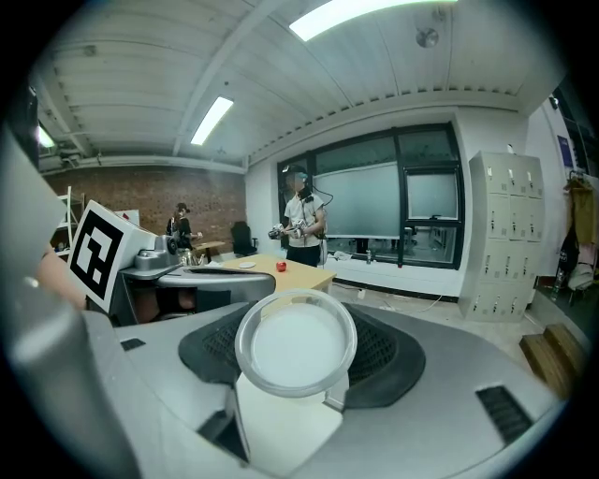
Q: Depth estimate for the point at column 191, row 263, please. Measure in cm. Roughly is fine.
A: about 81 cm
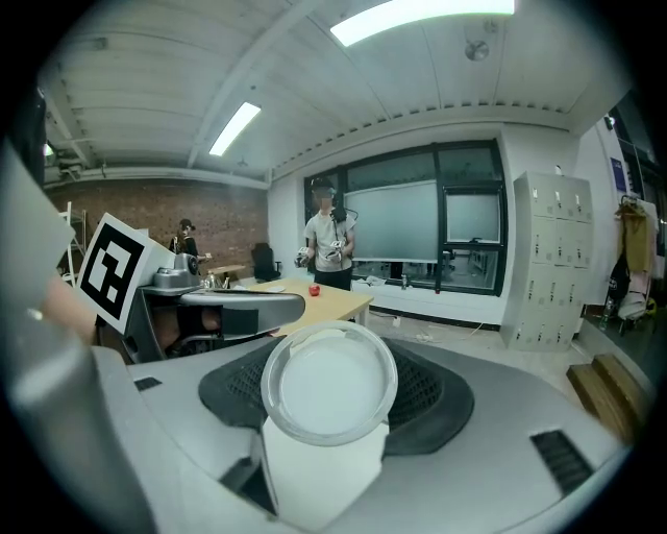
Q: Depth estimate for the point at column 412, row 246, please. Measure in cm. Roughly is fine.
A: about 223 cm
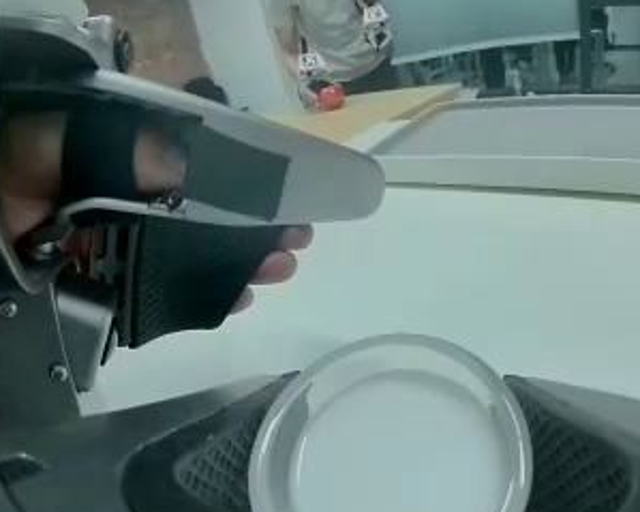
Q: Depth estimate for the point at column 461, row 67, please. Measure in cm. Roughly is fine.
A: about 205 cm
